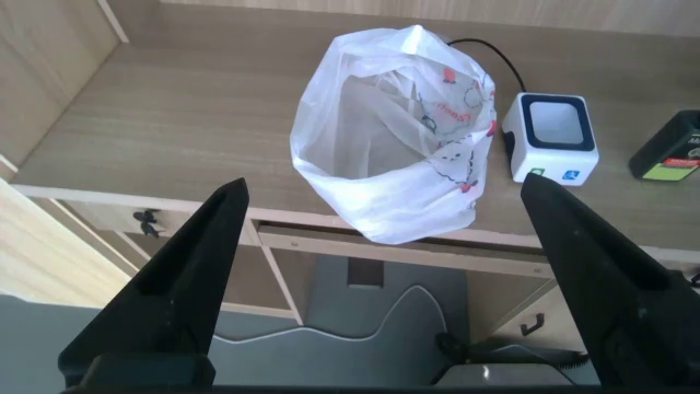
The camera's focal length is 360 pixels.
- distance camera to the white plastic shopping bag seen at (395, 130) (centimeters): 53.4
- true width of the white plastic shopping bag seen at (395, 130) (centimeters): 25.3
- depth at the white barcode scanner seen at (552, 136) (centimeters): 46.9
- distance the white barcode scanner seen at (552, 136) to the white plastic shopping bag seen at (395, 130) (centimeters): 20.8
